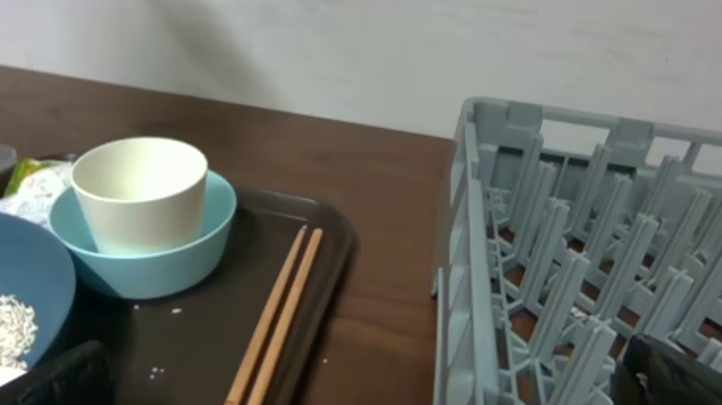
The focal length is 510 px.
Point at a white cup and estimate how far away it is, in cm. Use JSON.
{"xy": [137, 177], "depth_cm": 32.9}
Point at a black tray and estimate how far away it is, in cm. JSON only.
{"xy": [180, 333], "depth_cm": 31.0}
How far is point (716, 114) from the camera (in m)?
0.548
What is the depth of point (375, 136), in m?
0.596
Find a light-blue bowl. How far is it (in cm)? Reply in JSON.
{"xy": [148, 276], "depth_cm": 30.4}
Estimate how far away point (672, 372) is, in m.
0.079
